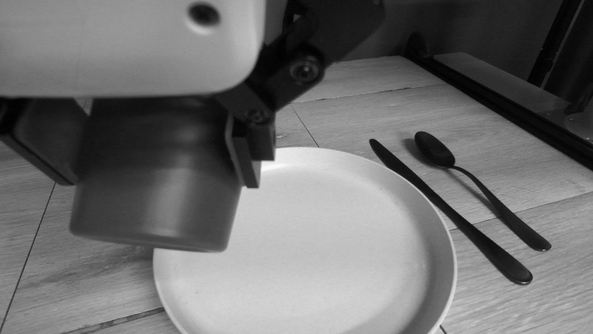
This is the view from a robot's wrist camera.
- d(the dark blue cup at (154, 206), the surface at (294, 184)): 25.4 cm
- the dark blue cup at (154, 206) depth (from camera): 12.2 cm
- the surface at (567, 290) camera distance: 27.6 cm
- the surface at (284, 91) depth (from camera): 10.7 cm
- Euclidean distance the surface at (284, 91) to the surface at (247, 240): 22.4 cm
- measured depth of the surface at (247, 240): 30.7 cm
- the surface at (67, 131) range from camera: 13.8 cm
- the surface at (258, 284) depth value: 27.2 cm
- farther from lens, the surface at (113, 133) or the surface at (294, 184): the surface at (294, 184)
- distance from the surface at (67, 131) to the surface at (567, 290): 36.7 cm
